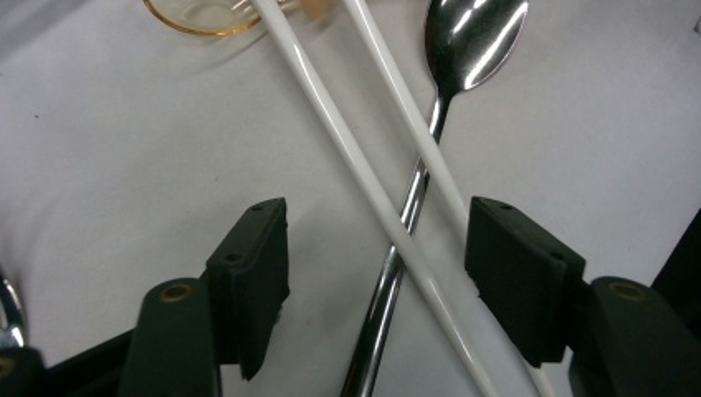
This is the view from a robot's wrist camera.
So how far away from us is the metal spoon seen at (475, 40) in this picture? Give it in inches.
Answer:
about 5.5 inches
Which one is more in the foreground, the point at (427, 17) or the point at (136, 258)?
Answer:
the point at (136, 258)
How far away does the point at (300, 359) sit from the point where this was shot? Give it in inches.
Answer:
about 4.5 inches
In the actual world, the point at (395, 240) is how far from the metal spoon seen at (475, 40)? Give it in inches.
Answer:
about 3.3 inches
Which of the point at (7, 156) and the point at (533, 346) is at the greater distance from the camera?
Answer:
the point at (7, 156)
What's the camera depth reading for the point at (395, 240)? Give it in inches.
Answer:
about 4.9 inches
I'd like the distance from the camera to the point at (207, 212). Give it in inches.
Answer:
about 4.7 inches
